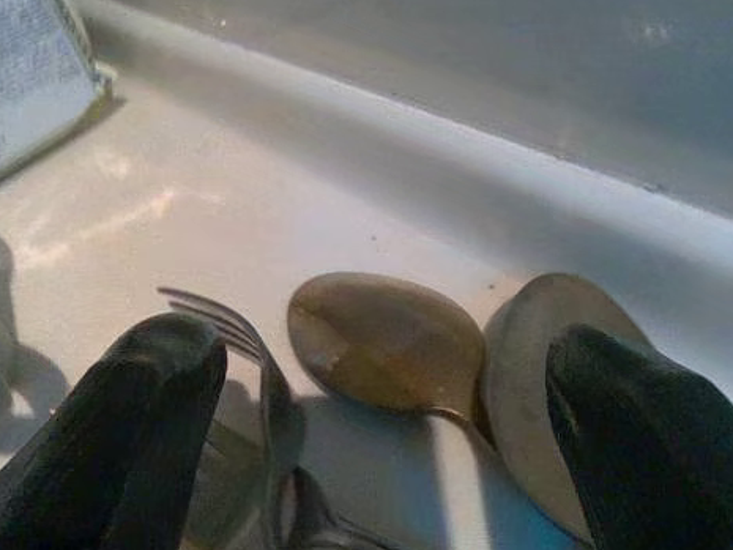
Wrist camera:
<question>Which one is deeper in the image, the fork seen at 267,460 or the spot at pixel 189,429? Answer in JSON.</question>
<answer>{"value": "fork seen at 267,460"}</answer>
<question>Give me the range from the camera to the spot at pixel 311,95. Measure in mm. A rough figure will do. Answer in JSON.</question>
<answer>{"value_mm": 213}</answer>
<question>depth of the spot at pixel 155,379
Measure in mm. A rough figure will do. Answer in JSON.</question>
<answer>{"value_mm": 74}</answer>
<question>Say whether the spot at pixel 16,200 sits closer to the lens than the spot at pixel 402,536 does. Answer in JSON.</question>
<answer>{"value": false}</answer>
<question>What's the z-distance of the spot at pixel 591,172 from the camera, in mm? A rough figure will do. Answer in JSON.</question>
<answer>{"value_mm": 151}</answer>
